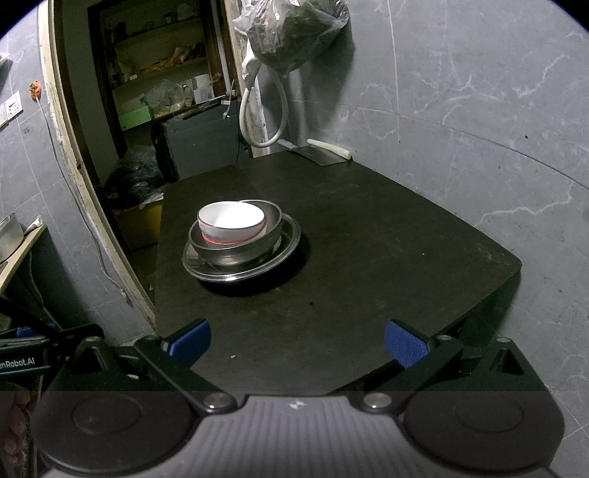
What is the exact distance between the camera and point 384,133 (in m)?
0.530

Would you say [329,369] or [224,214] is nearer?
[329,369]

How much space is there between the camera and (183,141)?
1203 mm

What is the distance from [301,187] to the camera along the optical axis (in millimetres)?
575

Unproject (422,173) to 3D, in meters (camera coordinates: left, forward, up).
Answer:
(-0.237, 0.474, 0.158)

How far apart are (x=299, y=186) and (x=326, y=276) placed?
11.66 inches

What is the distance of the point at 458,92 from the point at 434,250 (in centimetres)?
25.5

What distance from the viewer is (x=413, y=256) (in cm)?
35.5

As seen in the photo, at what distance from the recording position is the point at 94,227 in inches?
35.22

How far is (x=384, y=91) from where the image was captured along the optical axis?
0.468 m

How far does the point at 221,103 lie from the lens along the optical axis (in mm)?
1187

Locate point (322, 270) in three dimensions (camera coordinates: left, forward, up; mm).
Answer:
(-30, 356, -20)

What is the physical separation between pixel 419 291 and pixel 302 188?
352 mm

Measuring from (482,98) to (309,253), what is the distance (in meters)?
0.353

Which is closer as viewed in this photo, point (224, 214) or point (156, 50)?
point (224, 214)

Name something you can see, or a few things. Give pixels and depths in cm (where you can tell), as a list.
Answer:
- shallow round steel plate (287, 239): 37.3 cm
- white-handled cleaver (324, 152): 74.4 cm
- wider stainless steel bowl (258, 246): 32.7 cm
- red band (218, 243)

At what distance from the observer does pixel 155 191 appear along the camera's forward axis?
67.62 inches

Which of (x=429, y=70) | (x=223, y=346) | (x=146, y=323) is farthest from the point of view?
(x=146, y=323)
